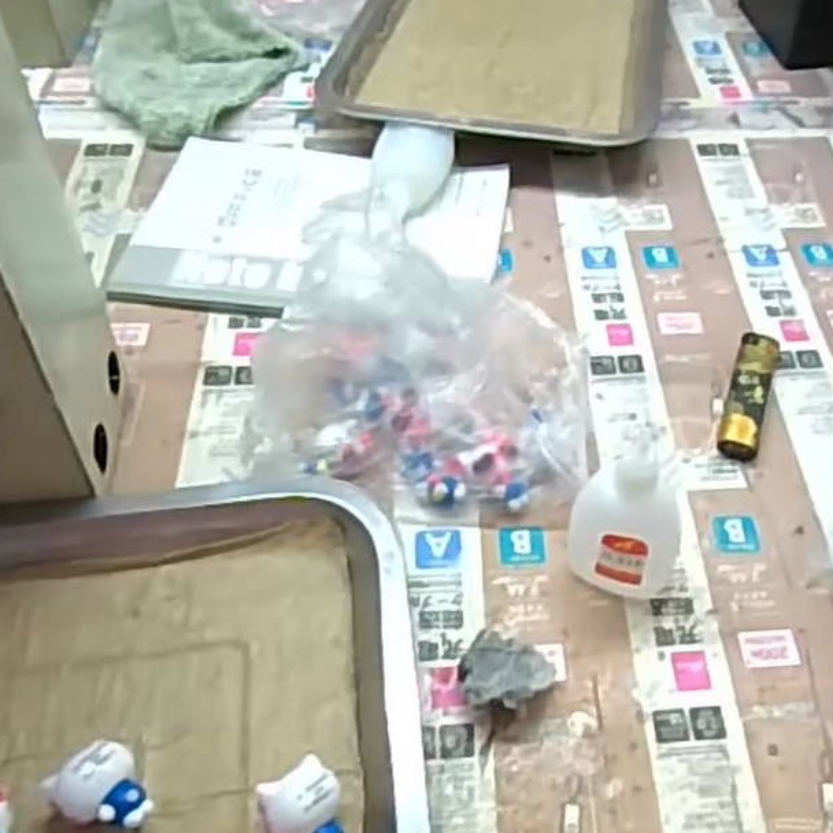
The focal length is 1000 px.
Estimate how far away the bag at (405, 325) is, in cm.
43.3
